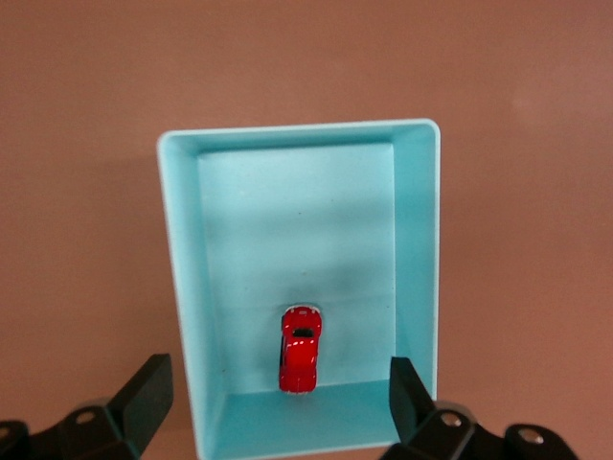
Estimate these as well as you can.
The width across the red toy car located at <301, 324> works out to four centimetres.
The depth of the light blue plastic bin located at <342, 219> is forty-three centimetres.
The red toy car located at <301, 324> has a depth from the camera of forty-two centimetres.
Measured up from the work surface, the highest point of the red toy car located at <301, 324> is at four centimetres.
